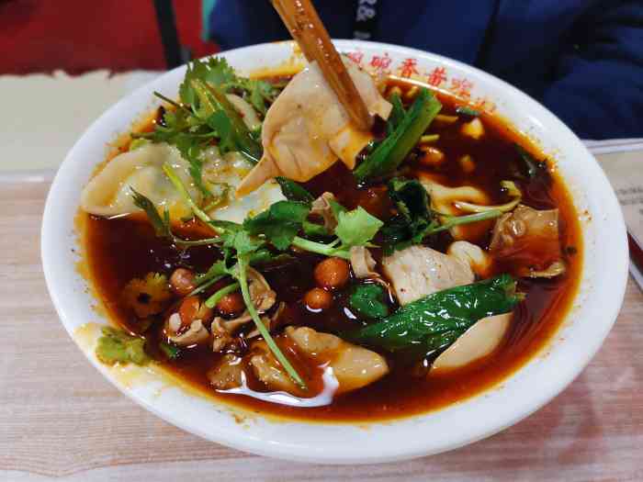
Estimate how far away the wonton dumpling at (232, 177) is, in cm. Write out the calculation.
Endpoints: (206, 182), (277, 183)
Real span: about 3.1 cm
Apparent span = sqrt((277 - 206)^2 + (183 - 182)^2) = 71 px
Focal length: about 500 px
Depth = focal length * real span / apparent span = 500 * 3.1 / 71 = 21.8 cm
